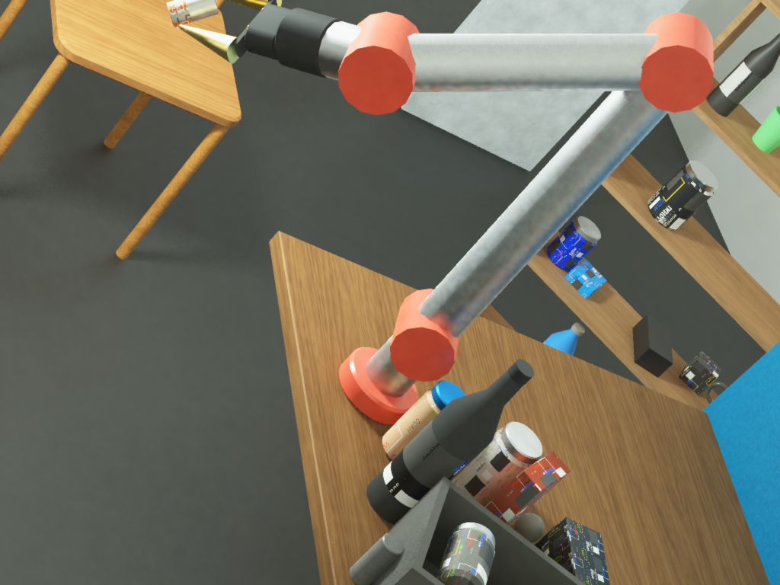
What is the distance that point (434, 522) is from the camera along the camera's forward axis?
2317mm

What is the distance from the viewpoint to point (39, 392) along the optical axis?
11.806ft

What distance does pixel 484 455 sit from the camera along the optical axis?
2526 mm

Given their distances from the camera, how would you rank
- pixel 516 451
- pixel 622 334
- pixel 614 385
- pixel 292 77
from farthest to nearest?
pixel 292 77 > pixel 622 334 > pixel 614 385 > pixel 516 451

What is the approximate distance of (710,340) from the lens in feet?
18.41

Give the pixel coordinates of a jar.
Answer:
(500, 462)

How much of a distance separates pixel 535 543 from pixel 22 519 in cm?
113.1

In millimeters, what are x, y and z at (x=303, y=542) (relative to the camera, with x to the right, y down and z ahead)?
(-180, 522, 3787)

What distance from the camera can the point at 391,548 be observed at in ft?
7.54

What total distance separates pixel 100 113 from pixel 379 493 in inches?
85.49

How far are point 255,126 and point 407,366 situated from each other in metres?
2.34

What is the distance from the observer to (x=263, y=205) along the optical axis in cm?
456.1

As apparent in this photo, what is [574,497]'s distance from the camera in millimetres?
2791

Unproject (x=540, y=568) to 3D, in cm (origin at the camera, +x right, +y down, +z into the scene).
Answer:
(20.0, 36.8, 242.0)

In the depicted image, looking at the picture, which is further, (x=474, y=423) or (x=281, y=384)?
(x=281, y=384)

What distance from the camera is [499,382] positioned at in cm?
235.2

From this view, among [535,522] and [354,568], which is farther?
[535,522]

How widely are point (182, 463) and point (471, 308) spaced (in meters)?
1.37
